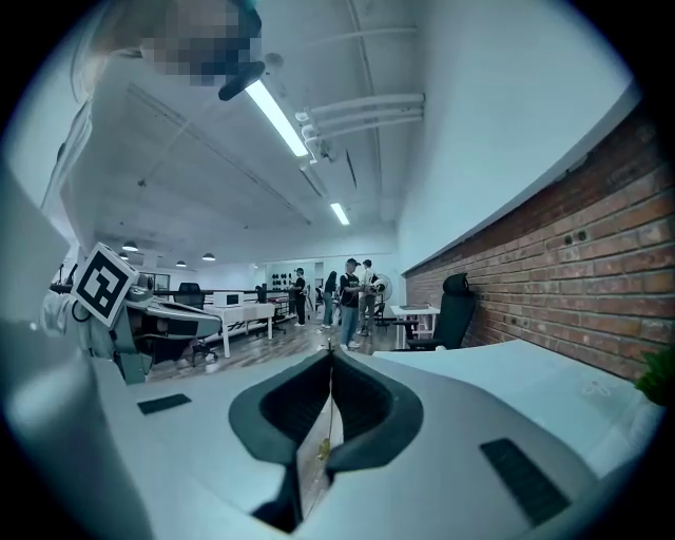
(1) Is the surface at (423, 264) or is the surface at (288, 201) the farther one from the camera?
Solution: The surface at (288, 201).
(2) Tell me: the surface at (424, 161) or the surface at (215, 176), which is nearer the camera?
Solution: The surface at (424, 161).
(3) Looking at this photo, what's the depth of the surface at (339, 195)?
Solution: 282 centimetres.
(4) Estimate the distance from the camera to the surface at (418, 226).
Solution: 216 centimetres.
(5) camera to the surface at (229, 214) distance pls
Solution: 415 centimetres.
